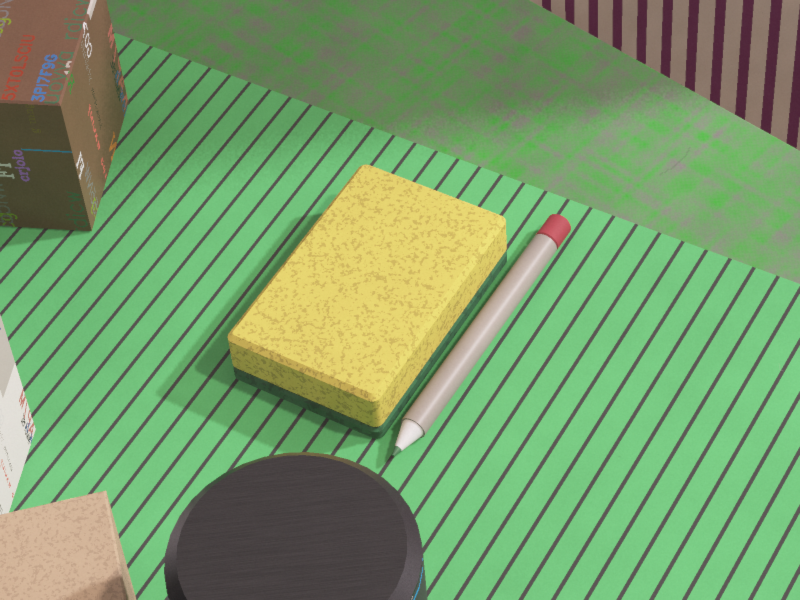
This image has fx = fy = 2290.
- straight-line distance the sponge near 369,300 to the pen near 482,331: 1.7 inches.
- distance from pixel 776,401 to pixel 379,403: 5.6 inches.
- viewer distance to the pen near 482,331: 32.6 inches.
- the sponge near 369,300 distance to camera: 32.3 inches.
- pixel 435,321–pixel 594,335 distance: 2.4 inches.
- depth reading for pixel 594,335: 32.9 inches.
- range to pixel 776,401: 31.9 inches.
